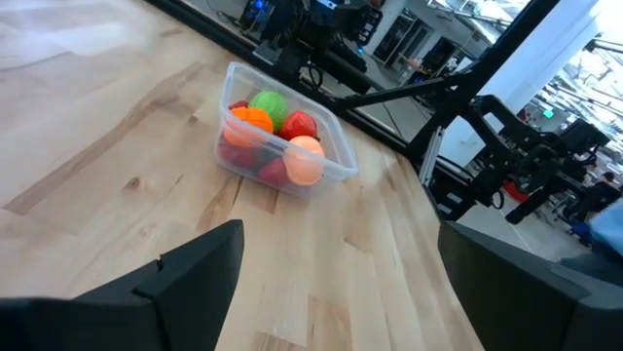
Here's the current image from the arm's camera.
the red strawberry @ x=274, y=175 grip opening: 0.03 meters.
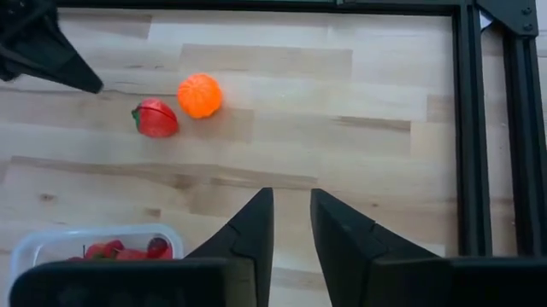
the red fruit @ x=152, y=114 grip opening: 0.05 meters.
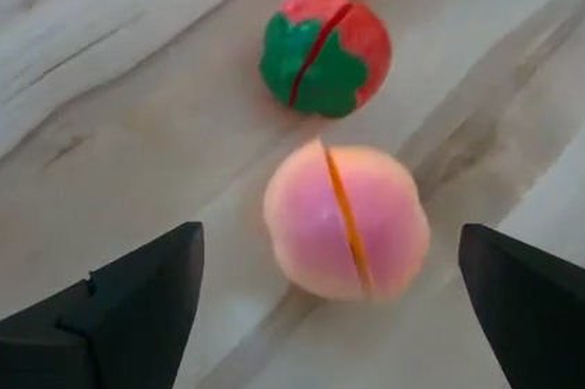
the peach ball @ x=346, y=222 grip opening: 0.05 meters.
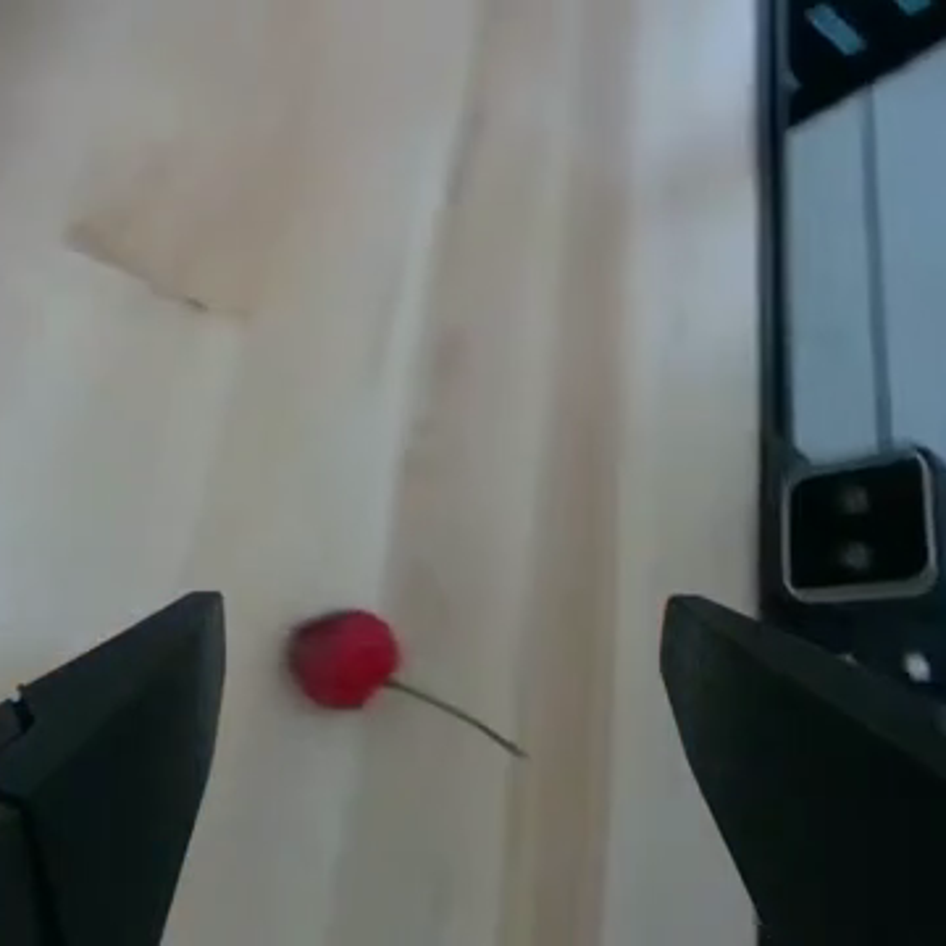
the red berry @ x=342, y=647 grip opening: 0.02 meters.
